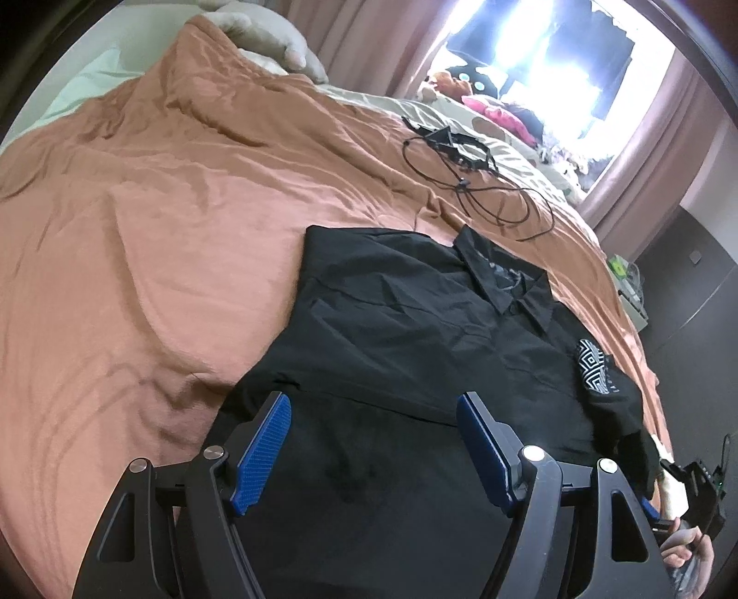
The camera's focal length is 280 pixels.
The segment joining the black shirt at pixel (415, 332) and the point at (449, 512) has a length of 14.2 centimetres.
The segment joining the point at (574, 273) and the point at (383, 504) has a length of 67.6 centimetres.
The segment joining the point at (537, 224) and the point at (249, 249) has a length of 60.4 centimetres.
